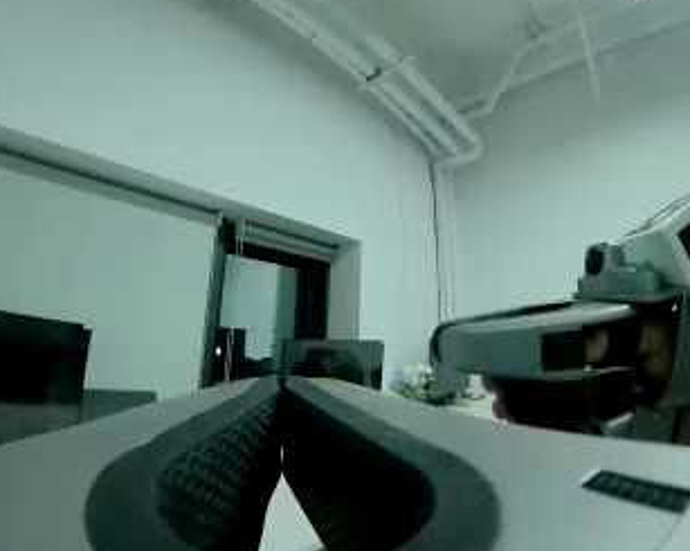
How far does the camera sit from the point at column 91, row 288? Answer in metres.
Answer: I'd say 1.077m.
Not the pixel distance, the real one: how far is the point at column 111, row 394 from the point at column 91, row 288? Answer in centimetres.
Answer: Roughly 42.5cm in a straight line.
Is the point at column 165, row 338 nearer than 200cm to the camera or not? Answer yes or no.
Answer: Yes.
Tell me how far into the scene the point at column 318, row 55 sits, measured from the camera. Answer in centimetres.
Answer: It's 205.3cm away.
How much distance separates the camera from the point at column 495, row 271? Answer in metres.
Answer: I'd estimate 2.909m.
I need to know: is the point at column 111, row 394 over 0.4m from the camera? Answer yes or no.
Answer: Yes.
